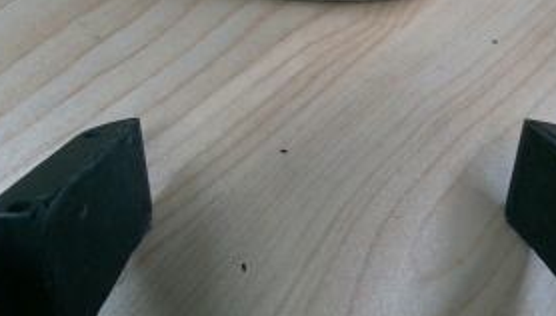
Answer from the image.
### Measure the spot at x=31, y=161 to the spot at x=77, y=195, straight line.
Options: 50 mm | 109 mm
50 mm

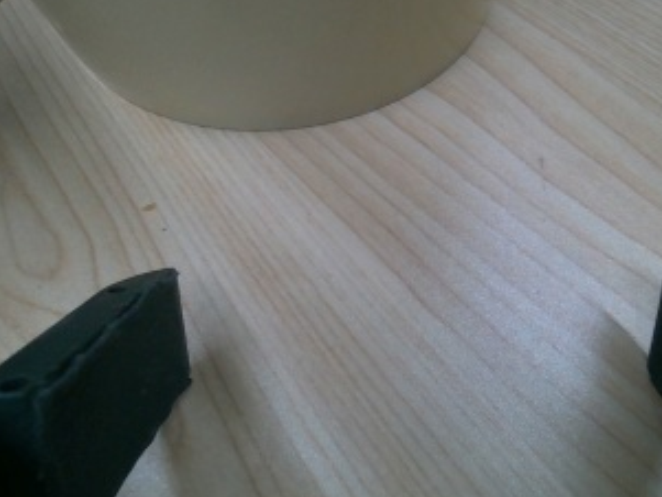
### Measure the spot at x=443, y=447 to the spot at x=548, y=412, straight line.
22 mm

